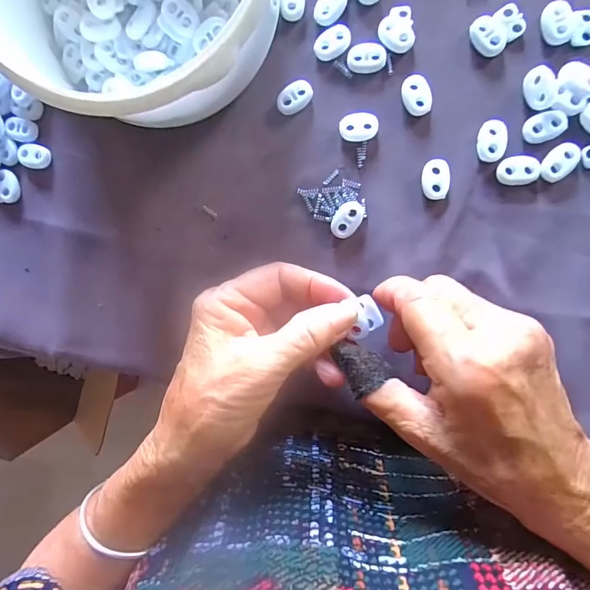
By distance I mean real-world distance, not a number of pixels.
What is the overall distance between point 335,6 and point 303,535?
0.288 m

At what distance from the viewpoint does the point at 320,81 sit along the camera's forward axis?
24.3 centimetres

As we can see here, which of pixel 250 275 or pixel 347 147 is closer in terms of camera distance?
pixel 250 275

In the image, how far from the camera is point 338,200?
24.4cm

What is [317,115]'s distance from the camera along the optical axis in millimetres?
245

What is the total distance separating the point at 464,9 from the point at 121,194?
0.770 feet

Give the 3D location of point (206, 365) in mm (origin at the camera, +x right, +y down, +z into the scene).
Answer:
(-42, 34, 192)

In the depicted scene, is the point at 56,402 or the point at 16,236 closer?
the point at 16,236

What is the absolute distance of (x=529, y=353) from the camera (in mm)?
161

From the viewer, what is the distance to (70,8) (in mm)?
234

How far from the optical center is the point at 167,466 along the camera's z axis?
0.193 m

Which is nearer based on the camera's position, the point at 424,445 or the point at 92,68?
the point at 424,445

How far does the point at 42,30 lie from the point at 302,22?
157 mm

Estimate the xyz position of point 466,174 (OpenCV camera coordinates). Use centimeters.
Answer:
(10.0, -7.0, 23.4)

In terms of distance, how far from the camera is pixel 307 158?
0.247 metres

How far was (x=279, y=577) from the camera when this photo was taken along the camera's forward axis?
172mm

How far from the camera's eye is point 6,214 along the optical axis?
274 millimetres

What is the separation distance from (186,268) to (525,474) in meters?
0.207

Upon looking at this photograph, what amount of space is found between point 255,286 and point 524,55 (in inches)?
7.91

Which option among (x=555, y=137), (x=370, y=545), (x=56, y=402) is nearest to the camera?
(x=370, y=545)

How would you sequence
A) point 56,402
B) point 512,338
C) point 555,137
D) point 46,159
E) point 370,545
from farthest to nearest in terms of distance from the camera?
1. point 56,402
2. point 46,159
3. point 555,137
4. point 370,545
5. point 512,338

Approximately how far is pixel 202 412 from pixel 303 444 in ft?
0.295

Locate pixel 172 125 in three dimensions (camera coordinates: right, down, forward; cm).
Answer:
(-7.4, -10.2, 24.3)
